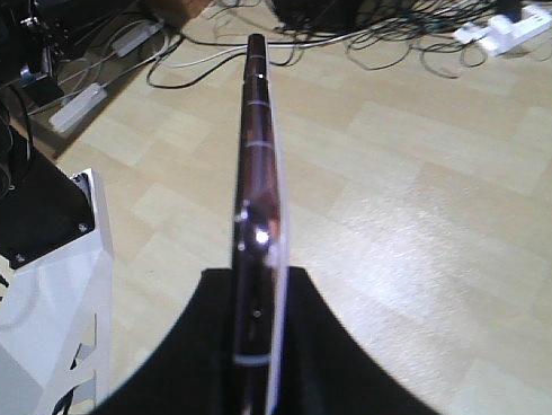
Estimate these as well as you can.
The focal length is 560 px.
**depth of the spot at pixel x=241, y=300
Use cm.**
9.7 centimetres

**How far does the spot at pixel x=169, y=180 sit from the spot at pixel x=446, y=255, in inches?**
31.7 inches

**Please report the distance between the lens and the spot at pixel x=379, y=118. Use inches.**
59.8 inches

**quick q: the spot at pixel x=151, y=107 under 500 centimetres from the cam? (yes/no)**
Yes

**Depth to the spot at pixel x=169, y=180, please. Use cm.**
162.8 centimetres

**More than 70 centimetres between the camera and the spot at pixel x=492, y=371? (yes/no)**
Yes

